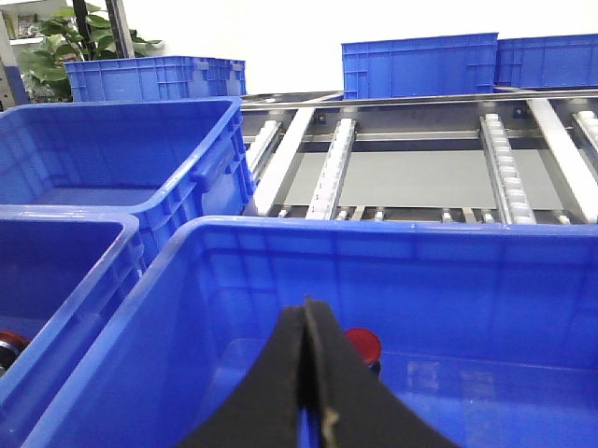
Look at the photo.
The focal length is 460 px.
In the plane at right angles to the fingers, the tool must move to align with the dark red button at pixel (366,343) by 2 inches right and 7 inches down.
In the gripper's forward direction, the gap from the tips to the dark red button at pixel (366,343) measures 9 inches.
